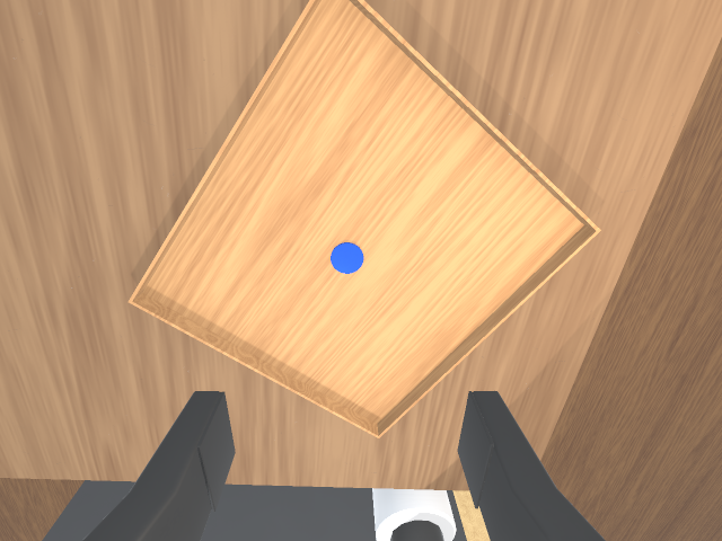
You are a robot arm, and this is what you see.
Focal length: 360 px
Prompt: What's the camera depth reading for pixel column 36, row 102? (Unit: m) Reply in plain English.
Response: From where the picture was taken, pixel column 36, row 102 is about 0.227 meters away.

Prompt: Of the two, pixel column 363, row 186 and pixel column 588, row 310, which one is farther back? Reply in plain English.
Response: Seen from the camera, of pixel column 363, row 186 and pixel column 588, row 310 the further one is pixel column 588, row 310.

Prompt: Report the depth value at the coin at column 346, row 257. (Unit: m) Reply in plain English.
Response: The coin at column 346, row 257 sits 0.273 meters from the camera.

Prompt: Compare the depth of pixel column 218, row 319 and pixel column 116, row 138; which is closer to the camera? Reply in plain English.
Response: Looking at pixel column 218, row 319 and pixel column 116, row 138, what sits nearer the lens is pixel column 116, row 138.

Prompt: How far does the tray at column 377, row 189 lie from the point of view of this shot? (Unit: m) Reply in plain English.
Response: By my estimate, the tray at column 377, row 189 is 0.255 meters from the camera.

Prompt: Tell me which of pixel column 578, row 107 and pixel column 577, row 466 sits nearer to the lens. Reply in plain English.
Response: Depth-wise, of pixel column 578, row 107 and pixel column 577, row 466, the nearer is pixel column 578, row 107.

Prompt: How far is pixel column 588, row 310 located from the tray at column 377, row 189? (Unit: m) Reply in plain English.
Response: The 3D distance between pixel column 588, row 310 and the tray at column 377, row 189 comes to 0.213 meters.

